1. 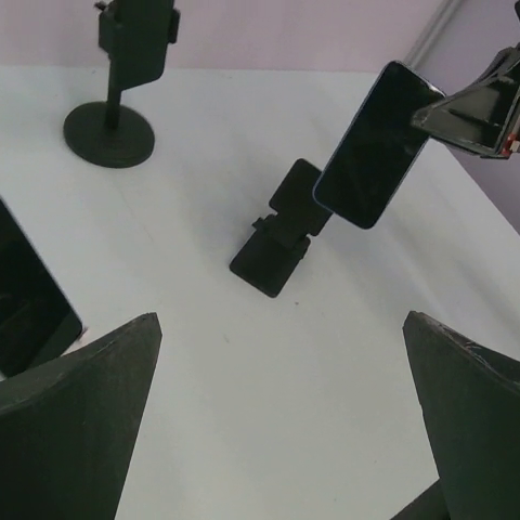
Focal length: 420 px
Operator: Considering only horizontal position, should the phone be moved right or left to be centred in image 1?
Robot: left
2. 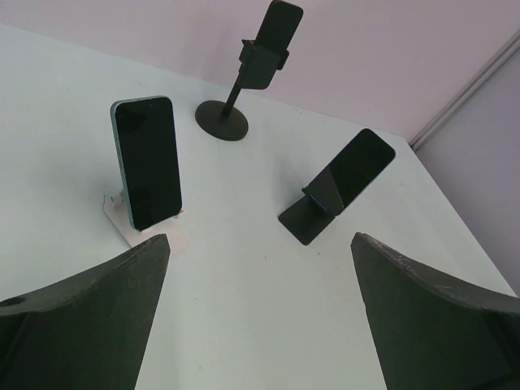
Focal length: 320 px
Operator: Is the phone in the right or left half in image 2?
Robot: left
